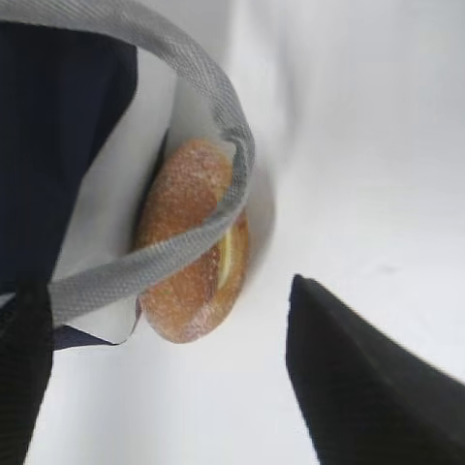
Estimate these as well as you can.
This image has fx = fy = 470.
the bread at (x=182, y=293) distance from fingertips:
12 cm
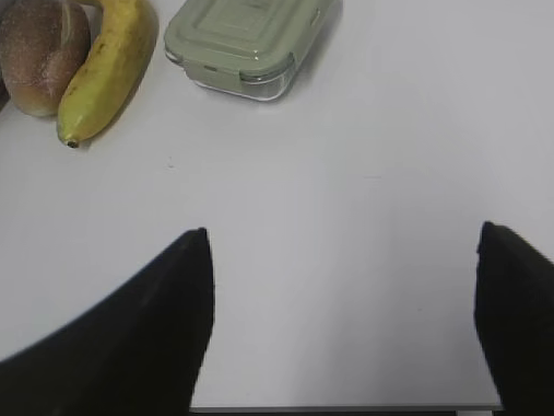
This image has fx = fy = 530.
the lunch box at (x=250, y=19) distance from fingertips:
32 cm
